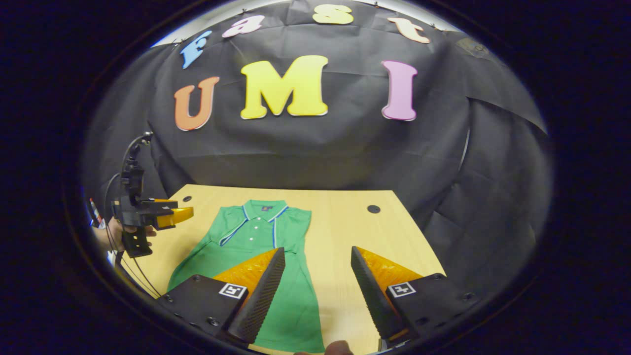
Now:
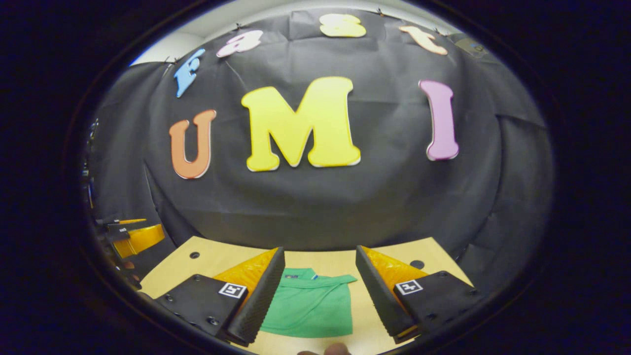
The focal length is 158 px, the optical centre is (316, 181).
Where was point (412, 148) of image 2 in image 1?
[369, 108]
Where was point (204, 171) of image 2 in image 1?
[204, 122]
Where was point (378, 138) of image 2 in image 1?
[343, 98]
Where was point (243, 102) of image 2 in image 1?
[242, 71]
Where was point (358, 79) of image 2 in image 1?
[335, 57]
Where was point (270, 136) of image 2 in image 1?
[261, 94]
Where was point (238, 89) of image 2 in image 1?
[239, 61]
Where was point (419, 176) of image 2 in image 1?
[376, 129]
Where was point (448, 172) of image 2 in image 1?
[406, 133]
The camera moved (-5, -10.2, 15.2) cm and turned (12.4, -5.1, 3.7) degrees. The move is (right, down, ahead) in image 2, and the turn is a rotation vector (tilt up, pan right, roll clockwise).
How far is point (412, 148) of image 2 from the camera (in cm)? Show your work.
In image 1: (369, 108)
Lens distortion: too large to triangulate
Depth ≈ 40.5 cm
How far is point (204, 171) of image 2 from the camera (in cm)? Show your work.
In image 1: (204, 122)
Lens distortion: too large to triangulate
Depth ≈ 51.2 cm
